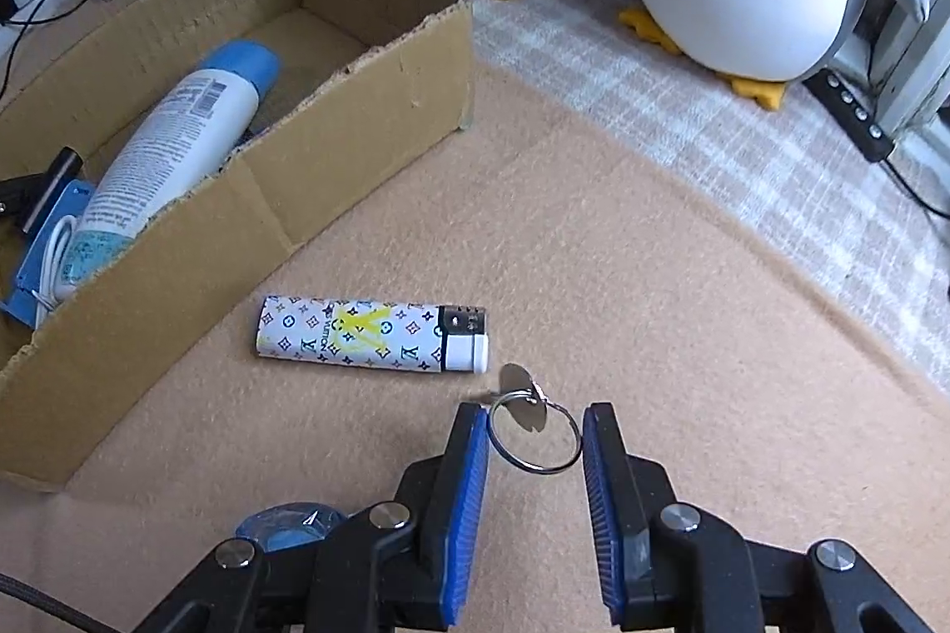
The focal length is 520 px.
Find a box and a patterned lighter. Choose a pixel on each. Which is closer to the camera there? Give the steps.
Box: pixel (366, 28), depth ~ 23.1 cm
Patterned lighter: pixel (413, 337), depth ~ 16.4 cm
Compare the depths: 16.4 < 23.1
Answer: patterned lighter
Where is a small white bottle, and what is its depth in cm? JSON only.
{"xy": [196, 127], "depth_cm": 15.9}
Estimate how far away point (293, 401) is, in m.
0.161
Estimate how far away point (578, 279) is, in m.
0.191
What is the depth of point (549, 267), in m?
0.192
